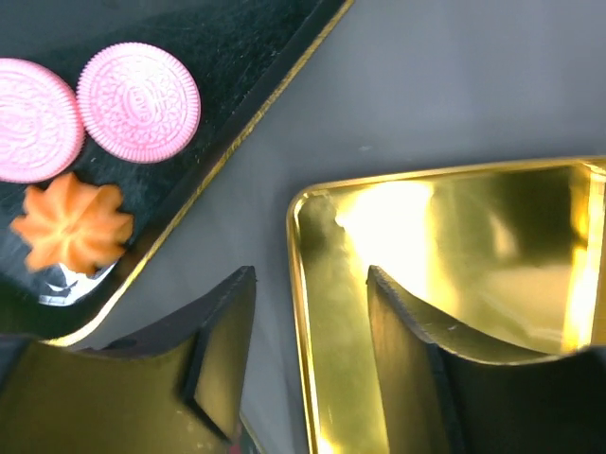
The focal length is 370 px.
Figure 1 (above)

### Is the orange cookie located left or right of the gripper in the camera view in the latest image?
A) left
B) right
A) left

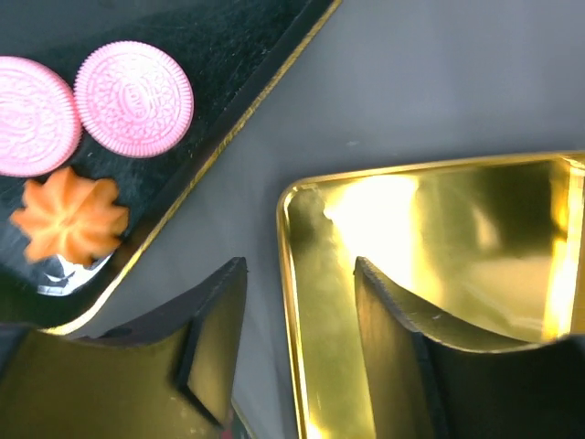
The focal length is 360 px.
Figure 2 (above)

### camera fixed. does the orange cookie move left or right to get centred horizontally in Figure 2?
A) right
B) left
A) right

